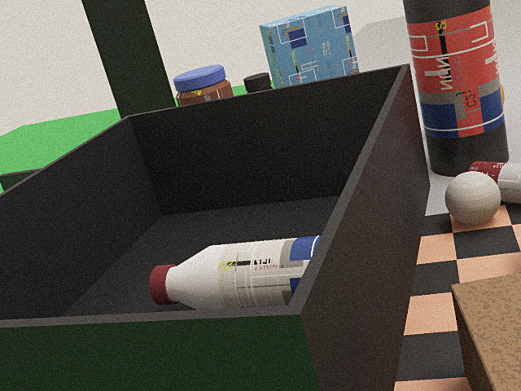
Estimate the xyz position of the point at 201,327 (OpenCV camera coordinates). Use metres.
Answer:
(-0.023, 0.050, 0.245)

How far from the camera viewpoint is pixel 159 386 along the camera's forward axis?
0.27 meters

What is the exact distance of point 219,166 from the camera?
669 mm

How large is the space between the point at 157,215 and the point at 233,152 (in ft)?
0.39

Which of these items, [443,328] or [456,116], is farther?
[456,116]

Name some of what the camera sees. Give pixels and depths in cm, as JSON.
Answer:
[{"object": "ball", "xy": [472, 198], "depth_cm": 49.4}]

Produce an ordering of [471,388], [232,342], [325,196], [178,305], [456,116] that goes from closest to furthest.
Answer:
[232,342] < [471,388] < [178,305] < [456,116] < [325,196]

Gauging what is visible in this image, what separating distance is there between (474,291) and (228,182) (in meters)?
0.38

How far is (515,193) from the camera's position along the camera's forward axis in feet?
1.70

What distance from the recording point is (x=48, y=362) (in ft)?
0.92

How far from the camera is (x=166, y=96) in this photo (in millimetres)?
3430

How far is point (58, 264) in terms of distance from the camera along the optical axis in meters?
0.55

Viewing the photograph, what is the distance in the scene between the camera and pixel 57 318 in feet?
0.90

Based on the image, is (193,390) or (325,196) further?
(325,196)

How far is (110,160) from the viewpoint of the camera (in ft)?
2.09

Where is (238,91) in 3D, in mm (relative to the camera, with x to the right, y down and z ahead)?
(-173, -832, 5133)

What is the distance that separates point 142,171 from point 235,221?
12.2cm

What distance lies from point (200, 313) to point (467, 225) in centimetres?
33.5
